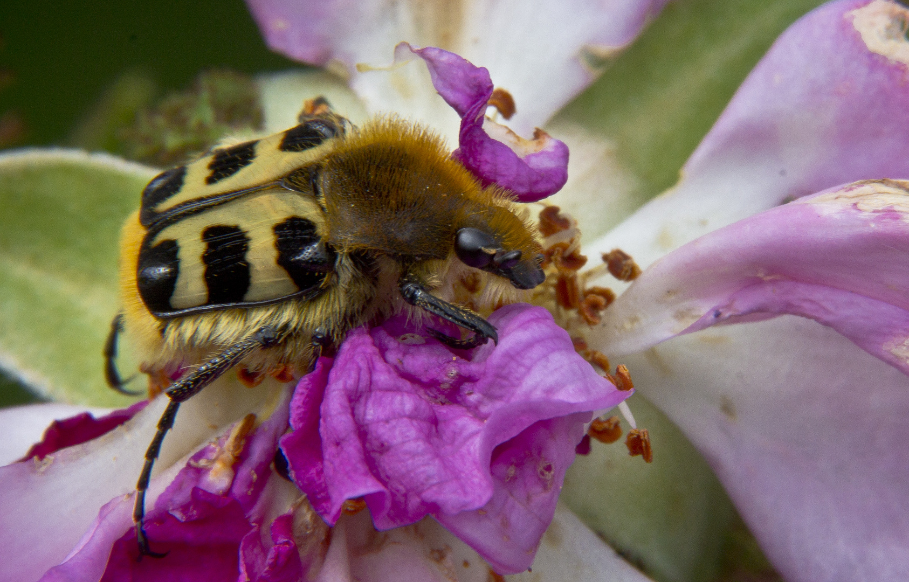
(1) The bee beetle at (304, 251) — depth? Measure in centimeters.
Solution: I'd say 3.7 cm.
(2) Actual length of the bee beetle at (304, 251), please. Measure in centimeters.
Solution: Estimated 1.2 cm.
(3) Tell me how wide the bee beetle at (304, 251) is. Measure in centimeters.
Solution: 0.6 cm wide.
